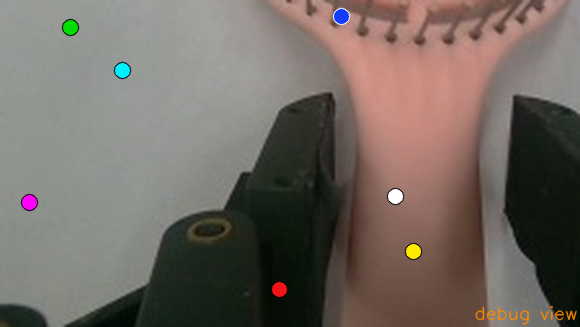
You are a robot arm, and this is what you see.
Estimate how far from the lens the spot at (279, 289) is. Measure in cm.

8 centimetres

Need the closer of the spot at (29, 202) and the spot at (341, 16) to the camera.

The spot at (341, 16)

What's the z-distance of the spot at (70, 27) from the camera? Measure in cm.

12 centimetres

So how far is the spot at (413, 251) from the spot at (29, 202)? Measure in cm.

8 centimetres

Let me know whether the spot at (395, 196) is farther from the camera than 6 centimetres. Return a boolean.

True

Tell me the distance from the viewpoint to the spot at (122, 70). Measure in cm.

12 centimetres

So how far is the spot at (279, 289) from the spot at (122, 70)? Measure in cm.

7 centimetres

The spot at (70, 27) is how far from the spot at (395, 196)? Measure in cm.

8 centimetres

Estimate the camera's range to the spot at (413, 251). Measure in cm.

9 centimetres

